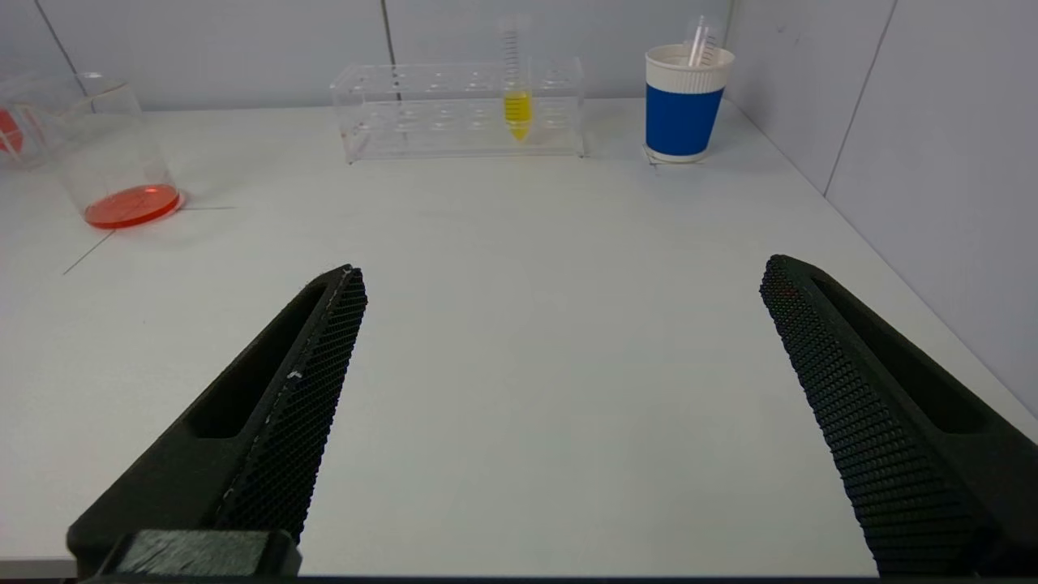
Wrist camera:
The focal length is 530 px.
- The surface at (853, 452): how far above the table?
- 13.5 cm.
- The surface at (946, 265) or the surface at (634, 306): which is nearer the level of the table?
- The surface at (634, 306).
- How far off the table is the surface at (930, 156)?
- 7.4 cm.
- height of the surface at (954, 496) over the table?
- 14.8 cm.
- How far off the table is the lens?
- 21.0 cm.
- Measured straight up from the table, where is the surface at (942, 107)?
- 10.1 cm.
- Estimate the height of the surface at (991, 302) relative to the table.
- 2.8 cm.
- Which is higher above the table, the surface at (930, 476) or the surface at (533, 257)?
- The surface at (930, 476).
